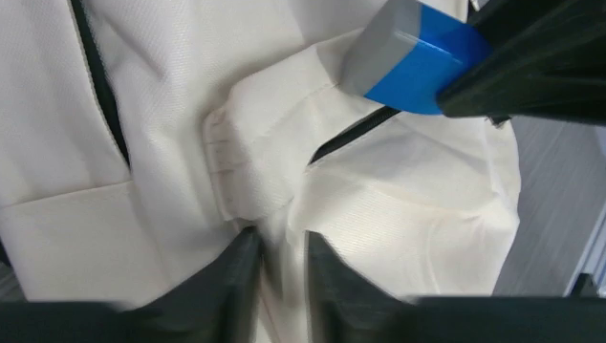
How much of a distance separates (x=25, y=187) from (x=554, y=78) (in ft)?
0.615

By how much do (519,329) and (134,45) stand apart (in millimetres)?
127

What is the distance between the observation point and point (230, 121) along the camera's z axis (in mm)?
129

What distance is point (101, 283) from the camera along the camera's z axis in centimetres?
14.7

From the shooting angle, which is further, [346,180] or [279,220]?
[346,180]

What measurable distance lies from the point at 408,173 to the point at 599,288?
0.518 meters

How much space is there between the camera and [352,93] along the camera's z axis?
0.179m

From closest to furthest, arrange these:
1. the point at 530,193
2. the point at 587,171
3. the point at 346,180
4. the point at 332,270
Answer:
the point at 332,270 < the point at 346,180 < the point at 530,193 < the point at 587,171

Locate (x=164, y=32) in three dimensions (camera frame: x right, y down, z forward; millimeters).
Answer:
(-42, -43, 126)

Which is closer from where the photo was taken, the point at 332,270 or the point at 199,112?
the point at 332,270

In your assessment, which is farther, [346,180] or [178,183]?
[346,180]

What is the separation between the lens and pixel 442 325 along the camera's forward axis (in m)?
0.035

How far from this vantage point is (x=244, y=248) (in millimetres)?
117

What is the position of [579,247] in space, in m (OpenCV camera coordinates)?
(0.354, 0.098, 0.535)

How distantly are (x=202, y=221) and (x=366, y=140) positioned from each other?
89mm

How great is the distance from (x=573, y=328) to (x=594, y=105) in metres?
0.154

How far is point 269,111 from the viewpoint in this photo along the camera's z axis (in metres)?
0.141

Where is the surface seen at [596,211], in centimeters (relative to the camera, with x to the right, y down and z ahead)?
(40.2, 5.5, 57.4)

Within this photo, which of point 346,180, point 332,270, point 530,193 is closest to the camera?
point 332,270

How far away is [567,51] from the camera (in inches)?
5.35

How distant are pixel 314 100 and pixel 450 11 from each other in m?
0.169

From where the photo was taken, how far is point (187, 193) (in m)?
0.132

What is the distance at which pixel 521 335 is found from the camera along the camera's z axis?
33 mm
